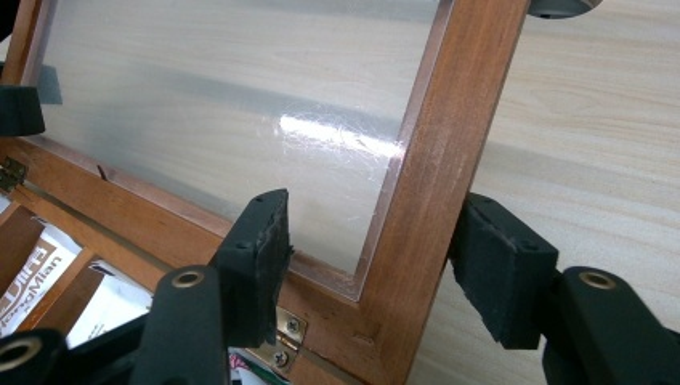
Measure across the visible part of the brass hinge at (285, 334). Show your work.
Real size ≈ 1.3 cm
Opposite edges: (266, 362), (297, 317)
Apparent size = √((297 − 266)² + (362 − 317)²) = 55 px
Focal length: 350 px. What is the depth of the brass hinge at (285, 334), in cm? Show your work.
Distance = focal length × real size / apparent size = 350 × 1.3 / 55 = 8.3 cm
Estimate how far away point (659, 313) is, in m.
0.125
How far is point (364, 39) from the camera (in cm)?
24.2
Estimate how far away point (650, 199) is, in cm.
14.5
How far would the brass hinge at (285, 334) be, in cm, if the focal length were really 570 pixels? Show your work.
Distance = focal length × real size / apparent size = 570 × 1.3 / 55 = 13.5 cm
